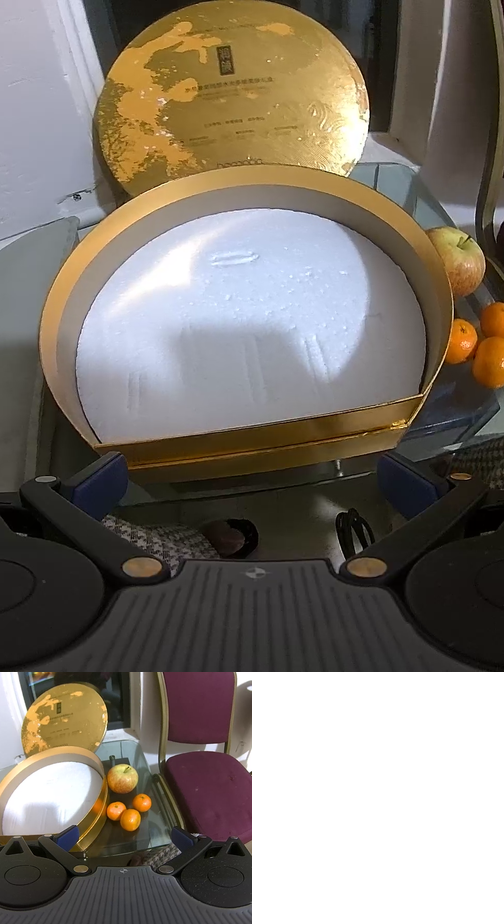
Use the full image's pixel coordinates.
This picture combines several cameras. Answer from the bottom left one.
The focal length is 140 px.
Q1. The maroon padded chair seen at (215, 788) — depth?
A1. 39.3 centimeters, roughly.

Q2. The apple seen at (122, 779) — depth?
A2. 34.5 centimeters, roughly.

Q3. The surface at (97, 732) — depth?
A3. 46.6 centimeters, roughly.

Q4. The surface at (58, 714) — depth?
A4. 43.6 centimeters, roughly.

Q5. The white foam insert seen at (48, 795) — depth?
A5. 38.0 centimeters, roughly.

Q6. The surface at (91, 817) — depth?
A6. 27.2 centimeters, roughly.

